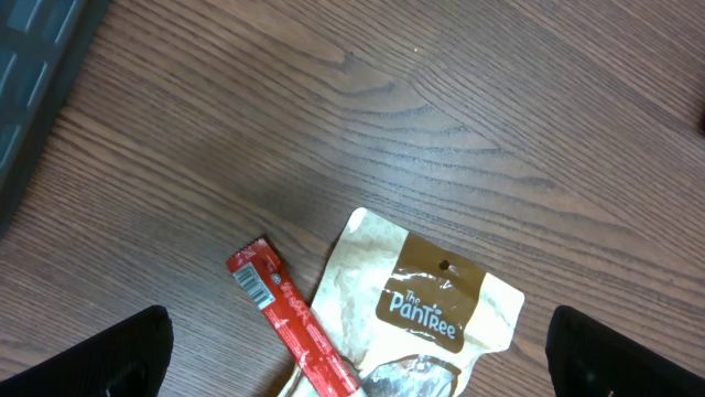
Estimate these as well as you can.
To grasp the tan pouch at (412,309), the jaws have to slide right.
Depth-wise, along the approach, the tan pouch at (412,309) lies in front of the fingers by 0.122 m.
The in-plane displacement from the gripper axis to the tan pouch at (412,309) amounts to 0.042 m right and 0.109 m down.
